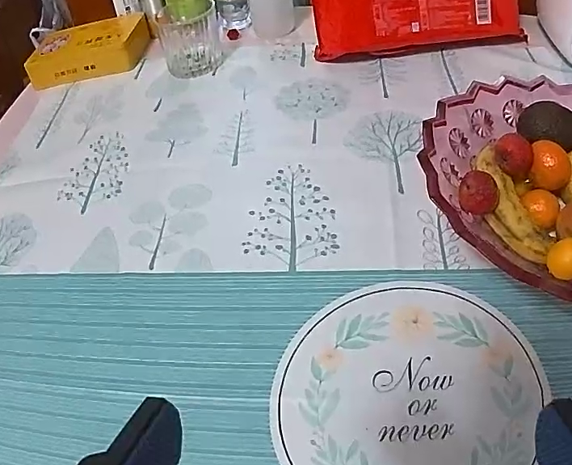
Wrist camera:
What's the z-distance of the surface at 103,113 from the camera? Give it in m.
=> The surface at 103,113 has a depth from the camera of 0.607 m.
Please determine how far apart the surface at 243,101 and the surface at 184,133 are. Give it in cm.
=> A straight line from the surface at 243,101 to the surface at 184,133 would be 8.1 cm long.
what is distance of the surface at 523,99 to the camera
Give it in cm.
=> In this image, the depth of the surface at 523,99 is roughly 45.0 cm.
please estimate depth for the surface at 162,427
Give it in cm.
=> The camera is separated from the surface at 162,427 by 10.5 cm.
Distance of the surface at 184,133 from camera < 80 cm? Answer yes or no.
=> yes
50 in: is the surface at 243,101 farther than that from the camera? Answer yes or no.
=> no
